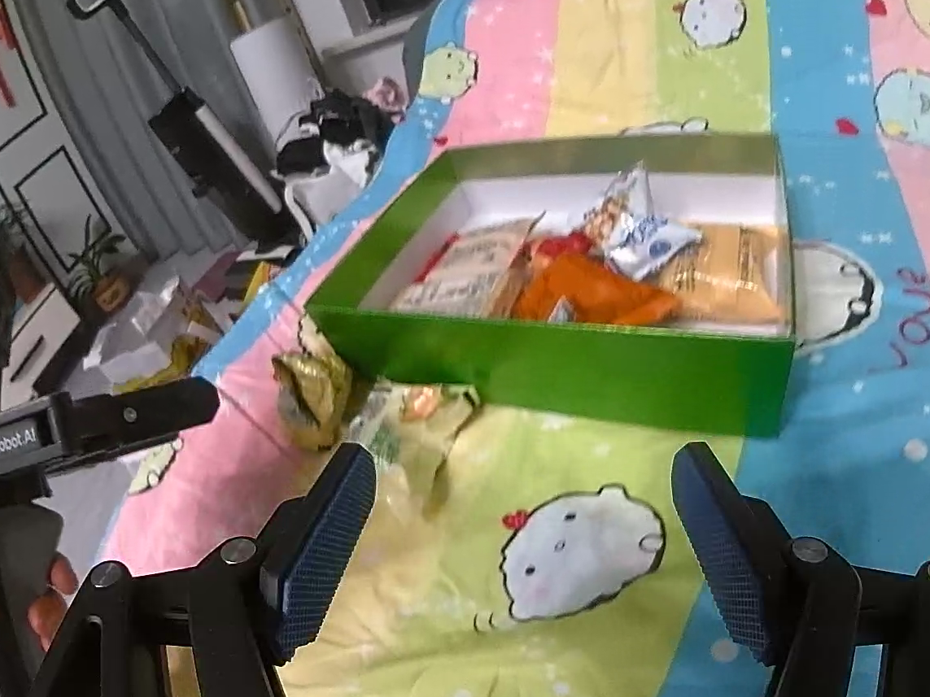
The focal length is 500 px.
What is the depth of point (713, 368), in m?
0.203
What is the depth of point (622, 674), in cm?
16.3
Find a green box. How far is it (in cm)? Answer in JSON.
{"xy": [640, 376], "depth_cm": 22.3}
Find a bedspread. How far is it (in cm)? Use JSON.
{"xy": [622, 684], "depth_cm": 16.0}
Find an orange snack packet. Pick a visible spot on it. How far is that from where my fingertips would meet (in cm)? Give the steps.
Where the fingertips would meet: pixel (529, 455), depth ~ 12.9 cm
Orange snack packet: pixel (600, 294), depth ~ 26.4 cm
Forward = object depth - fingertip depth = 26.4 - 12.9 = 13.5 cm
Right of the fingertips ~ 3.9 cm
Down from the fingertips ~ -4.9 cm
Total distance = sqrt(forward**2 + right**2 + down**2) = sqrt(13.5**2 + 3.9**2 + (-4.9)**2) = 14.9 cm
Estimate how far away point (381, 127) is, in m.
0.620
